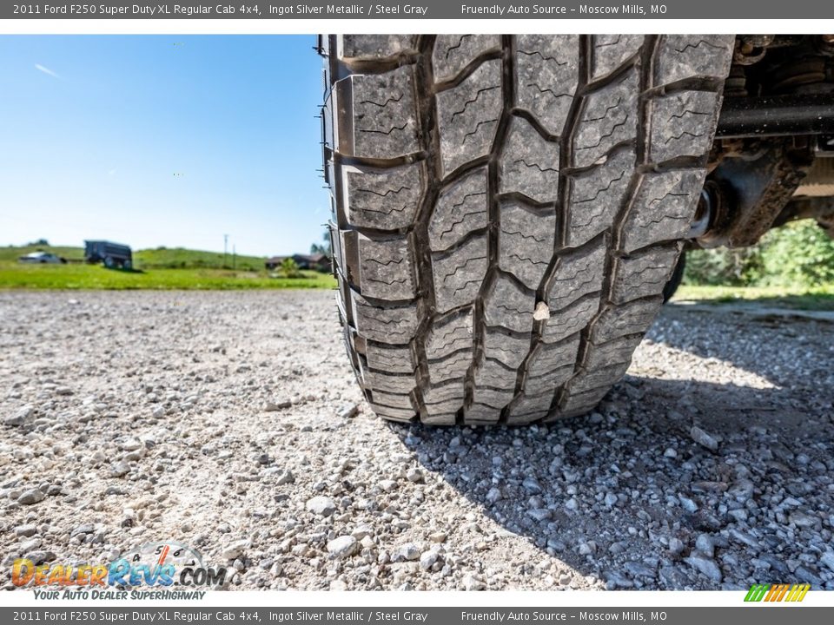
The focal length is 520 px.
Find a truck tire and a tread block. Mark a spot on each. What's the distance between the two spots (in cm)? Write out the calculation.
Truck tire: pixel (511, 212), depth ≈ 30.5 cm
Tread block: pixel (470, 116), depth ≈ 28.0 cm
Offset in the image plane ≈ 5.3 cm
Depth offset = 30.5 - 28.0 = 2.5 cm
Distance = √(offset in the image plane² + depth offset²) = √(5.3² + 2.5²) = 5.9 cm
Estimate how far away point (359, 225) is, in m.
0.312
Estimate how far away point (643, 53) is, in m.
0.281
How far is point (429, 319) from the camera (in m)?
0.351
